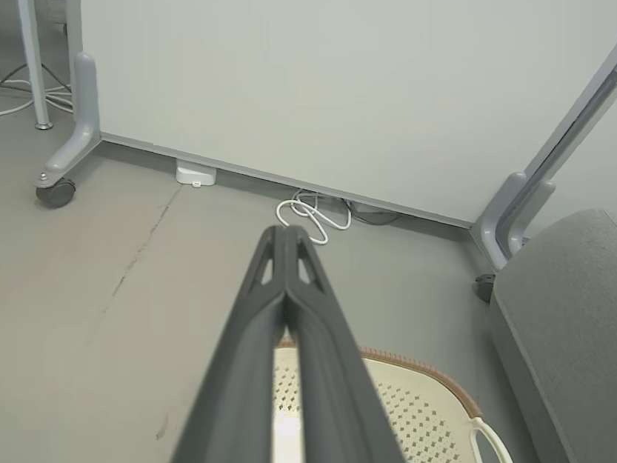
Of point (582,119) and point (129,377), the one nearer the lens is point (129,377).
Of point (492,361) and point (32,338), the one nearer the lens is point (32,338).
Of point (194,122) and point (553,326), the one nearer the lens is point (553,326).
